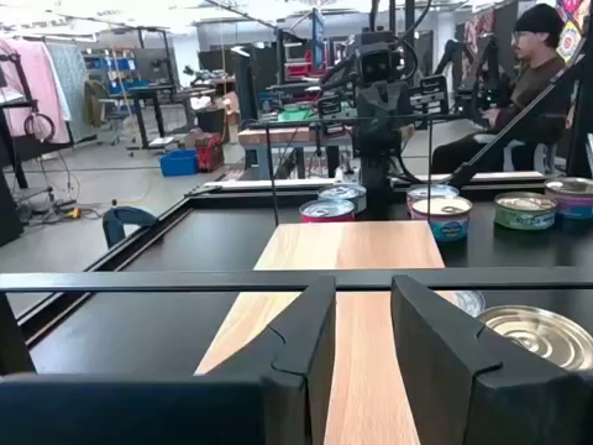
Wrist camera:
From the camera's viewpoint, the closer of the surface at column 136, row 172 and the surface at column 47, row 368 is the surface at column 47, row 368.
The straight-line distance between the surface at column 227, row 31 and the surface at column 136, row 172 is 1.91 metres.
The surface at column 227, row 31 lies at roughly 3.77 metres from the camera.
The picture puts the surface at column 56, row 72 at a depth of 3.98 metres.
